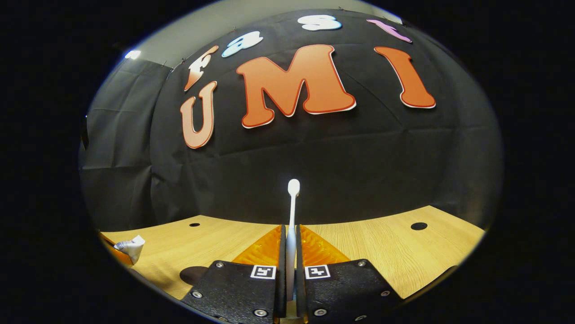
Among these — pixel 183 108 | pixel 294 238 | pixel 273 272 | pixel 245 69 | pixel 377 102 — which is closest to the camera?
pixel 273 272

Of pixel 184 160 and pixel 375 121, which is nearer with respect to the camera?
pixel 375 121

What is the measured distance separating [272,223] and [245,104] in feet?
1.549

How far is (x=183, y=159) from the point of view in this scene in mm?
573

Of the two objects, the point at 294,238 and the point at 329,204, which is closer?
the point at 294,238

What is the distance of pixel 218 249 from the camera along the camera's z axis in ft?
0.932

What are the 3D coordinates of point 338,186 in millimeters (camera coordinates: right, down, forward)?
(138, 66, 387)

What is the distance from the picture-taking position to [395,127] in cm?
30.2

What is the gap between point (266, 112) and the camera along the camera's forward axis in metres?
0.401

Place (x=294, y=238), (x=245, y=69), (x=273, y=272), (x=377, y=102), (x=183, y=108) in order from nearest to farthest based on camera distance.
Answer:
(x=273, y=272), (x=294, y=238), (x=377, y=102), (x=245, y=69), (x=183, y=108)

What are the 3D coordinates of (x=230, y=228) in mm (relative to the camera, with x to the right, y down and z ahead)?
(-207, 252, 439)

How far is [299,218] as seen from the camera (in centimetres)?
44.4

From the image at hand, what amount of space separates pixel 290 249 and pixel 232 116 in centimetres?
47.8

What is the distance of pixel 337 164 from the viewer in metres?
0.374

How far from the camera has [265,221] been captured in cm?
48.4

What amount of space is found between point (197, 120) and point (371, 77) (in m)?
0.676

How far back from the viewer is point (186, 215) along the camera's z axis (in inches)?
21.56

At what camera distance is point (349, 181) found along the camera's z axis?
37.4 centimetres

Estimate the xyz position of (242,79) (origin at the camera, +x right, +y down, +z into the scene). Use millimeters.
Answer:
(-164, -344, 404)

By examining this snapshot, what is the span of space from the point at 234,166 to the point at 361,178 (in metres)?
0.410

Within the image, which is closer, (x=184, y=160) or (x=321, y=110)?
(x=321, y=110)

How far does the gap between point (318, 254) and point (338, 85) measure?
1.375ft

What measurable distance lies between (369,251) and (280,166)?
1.142ft
